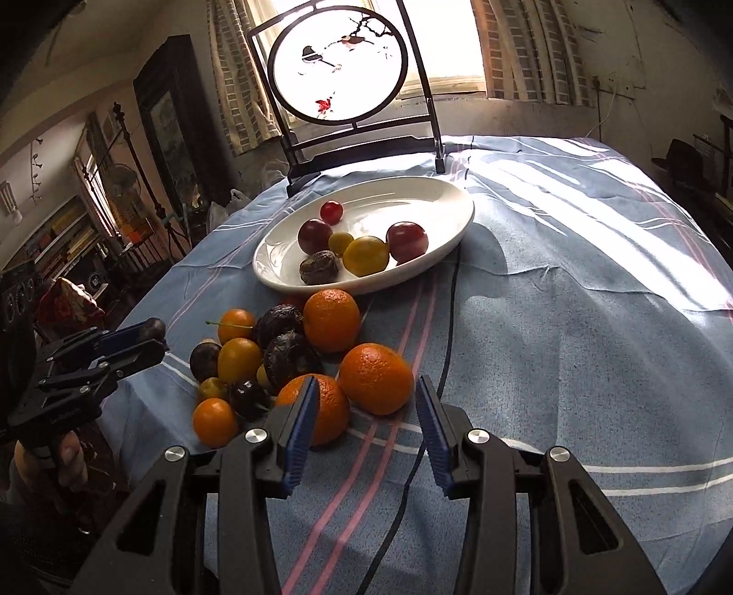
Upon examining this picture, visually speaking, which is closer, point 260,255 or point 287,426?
point 287,426

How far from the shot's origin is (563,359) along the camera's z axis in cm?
14.9

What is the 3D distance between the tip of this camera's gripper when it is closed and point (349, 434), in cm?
4.8

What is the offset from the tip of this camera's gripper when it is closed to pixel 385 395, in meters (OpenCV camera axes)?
(0.008, 0.008, 0.017)

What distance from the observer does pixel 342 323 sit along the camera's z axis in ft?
0.620

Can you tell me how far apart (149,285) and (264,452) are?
132.95 inches

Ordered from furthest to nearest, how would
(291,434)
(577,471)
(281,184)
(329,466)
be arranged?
1. (281,184)
2. (329,466)
3. (291,434)
4. (577,471)

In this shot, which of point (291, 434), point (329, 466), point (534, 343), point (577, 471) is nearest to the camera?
point (577, 471)

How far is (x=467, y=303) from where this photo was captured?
20.0 centimetres

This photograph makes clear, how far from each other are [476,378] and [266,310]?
8.28 inches

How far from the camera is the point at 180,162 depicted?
132.1 cm

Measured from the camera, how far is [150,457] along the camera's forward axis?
0.145 m

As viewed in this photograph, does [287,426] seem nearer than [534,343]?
Yes

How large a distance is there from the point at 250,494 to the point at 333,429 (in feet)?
0.307

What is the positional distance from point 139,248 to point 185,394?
325.9 centimetres

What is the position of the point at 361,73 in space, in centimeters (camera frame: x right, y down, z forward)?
(-1.4, -49.4, 42.9)

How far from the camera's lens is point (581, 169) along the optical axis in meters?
0.364

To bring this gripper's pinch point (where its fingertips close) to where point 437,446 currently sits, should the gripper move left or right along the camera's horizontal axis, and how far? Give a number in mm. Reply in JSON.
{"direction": "right", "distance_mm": 20}

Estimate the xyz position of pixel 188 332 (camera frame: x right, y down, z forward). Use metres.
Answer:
(-0.220, 0.025, 0.296)

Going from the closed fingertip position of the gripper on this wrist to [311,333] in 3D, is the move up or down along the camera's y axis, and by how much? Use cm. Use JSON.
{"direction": "up", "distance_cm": 2.1}

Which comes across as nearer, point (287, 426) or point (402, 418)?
point (287, 426)

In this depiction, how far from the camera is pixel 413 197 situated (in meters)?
0.360

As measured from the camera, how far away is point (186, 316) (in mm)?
325

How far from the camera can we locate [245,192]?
4.965ft

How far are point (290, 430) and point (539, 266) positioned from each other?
220mm

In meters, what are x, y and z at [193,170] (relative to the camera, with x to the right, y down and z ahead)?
(-1.088, -0.880, 1.339)

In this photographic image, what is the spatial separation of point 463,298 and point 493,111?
1.152 meters
